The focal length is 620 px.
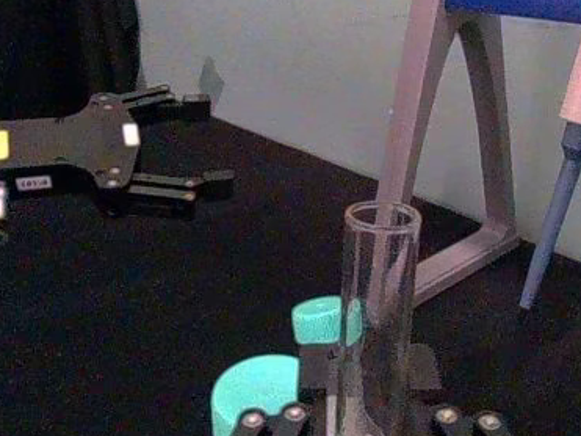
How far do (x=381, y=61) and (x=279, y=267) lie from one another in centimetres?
22.8

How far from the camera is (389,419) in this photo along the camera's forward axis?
0.141m

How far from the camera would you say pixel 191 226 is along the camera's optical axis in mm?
560

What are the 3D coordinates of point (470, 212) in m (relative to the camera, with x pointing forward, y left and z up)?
(0.550, -0.163, 0.005)

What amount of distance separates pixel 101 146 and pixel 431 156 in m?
0.315

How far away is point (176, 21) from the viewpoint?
86.1 cm

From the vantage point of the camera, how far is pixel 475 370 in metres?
0.369

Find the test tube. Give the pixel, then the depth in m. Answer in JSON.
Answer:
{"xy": [376, 311], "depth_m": 0.135}

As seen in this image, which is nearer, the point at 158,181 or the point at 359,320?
the point at 359,320

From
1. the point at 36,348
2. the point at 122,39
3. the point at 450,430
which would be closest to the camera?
the point at 450,430

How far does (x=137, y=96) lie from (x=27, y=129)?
0.232 feet

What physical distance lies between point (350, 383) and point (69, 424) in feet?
0.869

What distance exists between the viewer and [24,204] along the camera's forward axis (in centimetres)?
62.5

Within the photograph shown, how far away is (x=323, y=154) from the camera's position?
0.695 metres

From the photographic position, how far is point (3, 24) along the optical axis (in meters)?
0.868

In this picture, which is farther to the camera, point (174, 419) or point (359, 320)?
point (174, 419)

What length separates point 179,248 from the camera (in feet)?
1.724

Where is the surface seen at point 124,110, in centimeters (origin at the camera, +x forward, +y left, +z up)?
(38.8, 10.3, 6.7)
